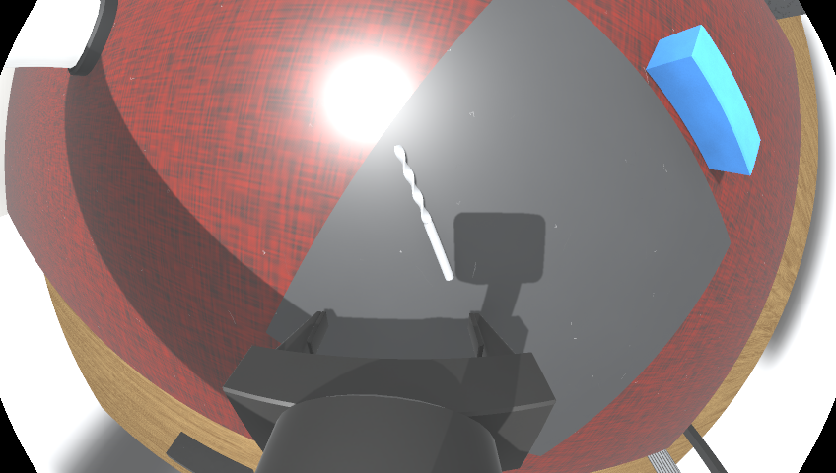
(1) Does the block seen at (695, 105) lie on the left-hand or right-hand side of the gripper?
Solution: Right, that's it.
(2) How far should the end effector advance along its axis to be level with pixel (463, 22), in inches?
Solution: 0.4 in forward.
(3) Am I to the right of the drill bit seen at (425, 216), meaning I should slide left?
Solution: no
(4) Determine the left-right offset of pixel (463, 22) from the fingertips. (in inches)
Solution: I'd say 1.3 in right.
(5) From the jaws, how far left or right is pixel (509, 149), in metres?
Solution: About 0.054 m right.
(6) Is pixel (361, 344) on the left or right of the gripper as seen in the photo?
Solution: From what I can see, left.
